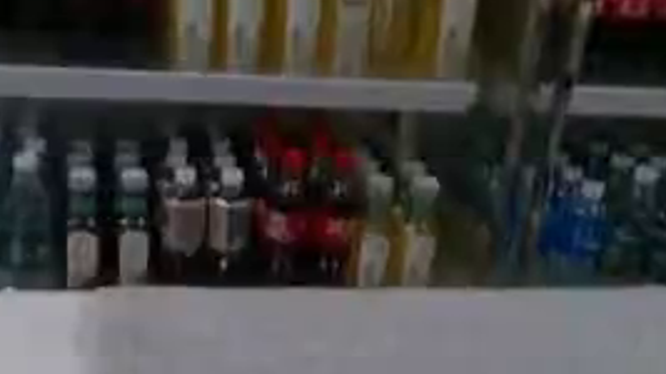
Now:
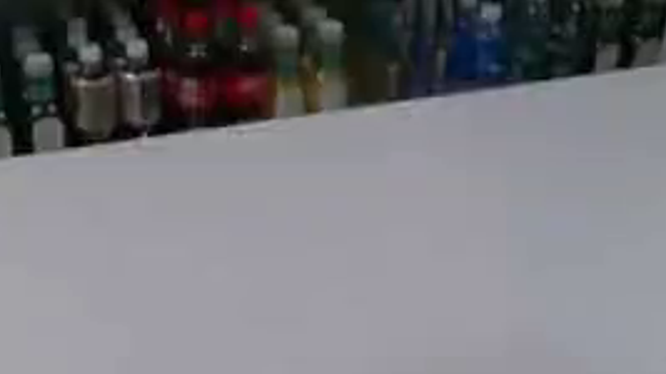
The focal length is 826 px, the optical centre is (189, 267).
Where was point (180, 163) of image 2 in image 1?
[237, 313]
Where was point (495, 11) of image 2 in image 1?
[597, 188]
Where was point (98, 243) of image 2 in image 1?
out of view
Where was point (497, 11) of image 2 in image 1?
[600, 189]
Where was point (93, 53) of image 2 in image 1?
[189, 175]
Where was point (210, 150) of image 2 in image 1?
[270, 304]
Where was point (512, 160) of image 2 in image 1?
[579, 363]
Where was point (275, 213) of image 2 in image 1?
out of view
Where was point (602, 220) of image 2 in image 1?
out of view
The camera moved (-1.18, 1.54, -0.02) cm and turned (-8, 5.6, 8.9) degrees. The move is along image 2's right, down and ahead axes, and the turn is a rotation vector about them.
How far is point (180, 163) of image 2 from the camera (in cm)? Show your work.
Match in image 1: (237, 313)
Lens distortion: small
Without the rotation = (237, 313) rotated by (8, -5.6, -8.9) degrees = (154, 196)
Disparity in y = 196 − 163 = 33 px
Pixels from centre = 196 − 267 = -71 px
Depth = (focal length × move down − pixels from centre × move ahead) ÷ disparity = (826 × 1.54 − (-71) × (-0.02)) ÷ 33 = (1272.04 − 1.42) ÷ 33 = 1270.62 ÷ 33 = 38.5 cm
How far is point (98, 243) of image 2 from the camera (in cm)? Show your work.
Match in image 1: out of view, so can't triangulate
Estimated depth ≈ 32.8 cm
